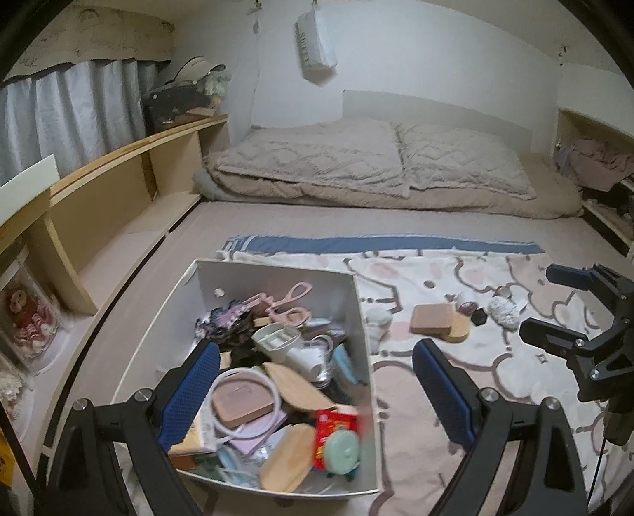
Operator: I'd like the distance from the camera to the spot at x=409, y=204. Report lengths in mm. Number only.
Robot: 844
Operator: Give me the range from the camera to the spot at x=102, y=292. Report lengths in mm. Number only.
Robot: 431
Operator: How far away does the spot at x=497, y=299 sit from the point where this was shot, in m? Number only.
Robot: 0.411
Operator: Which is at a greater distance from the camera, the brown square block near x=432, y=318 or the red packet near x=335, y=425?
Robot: brown square block
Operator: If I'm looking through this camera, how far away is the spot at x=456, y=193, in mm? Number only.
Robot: 841
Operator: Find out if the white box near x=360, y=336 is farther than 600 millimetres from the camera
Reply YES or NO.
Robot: NO.
